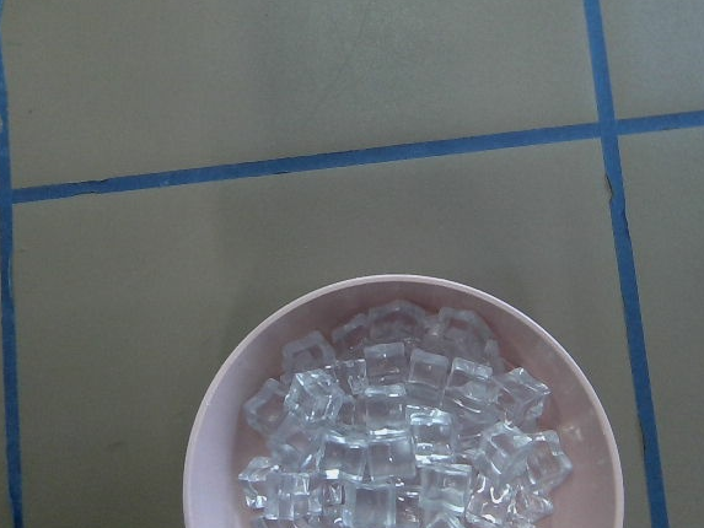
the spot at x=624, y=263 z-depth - 356 millimetres.
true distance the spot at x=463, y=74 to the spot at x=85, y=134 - 259 millimetres.
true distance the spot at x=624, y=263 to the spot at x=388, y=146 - 167 millimetres.
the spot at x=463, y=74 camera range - 374 millimetres.
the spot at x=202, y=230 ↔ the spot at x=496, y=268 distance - 195 millimetres.
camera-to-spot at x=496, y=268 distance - 362 millimetres.
